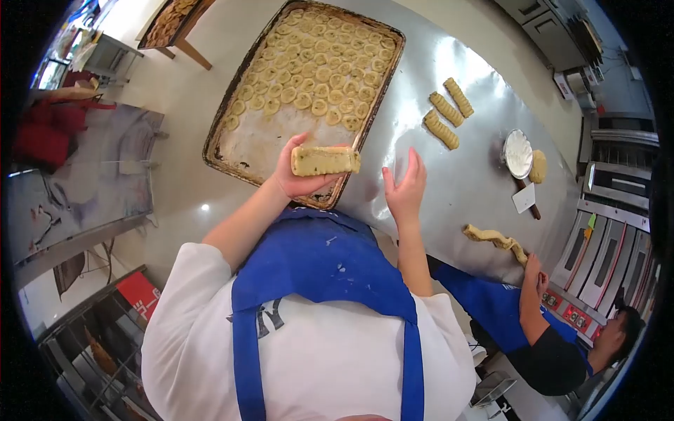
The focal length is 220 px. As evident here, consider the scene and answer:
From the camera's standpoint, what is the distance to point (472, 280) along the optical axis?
0.661m

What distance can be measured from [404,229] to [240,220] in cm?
31.2

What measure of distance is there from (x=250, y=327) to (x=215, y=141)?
0.530m

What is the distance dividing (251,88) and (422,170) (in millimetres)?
506

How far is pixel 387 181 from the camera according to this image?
43.3cm

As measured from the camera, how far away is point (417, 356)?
18.2cm

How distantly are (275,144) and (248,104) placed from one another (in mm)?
150

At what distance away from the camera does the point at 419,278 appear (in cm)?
41.3

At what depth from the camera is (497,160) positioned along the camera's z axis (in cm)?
64.3

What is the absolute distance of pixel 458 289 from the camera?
0.685 metres

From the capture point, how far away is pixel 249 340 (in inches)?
6.21

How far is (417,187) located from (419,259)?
15.1cm

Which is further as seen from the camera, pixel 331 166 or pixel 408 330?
pixel 331 166

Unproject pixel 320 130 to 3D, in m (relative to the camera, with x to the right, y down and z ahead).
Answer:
(-0.046, -0.208, 0.548)

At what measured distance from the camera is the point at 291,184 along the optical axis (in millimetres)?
394

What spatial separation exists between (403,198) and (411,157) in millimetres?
89

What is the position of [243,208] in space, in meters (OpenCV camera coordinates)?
(-0.166, 0.000, 0.356)

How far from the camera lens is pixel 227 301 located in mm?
203

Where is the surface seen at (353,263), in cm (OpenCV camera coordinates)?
(2.2, 7.2, 27.5)
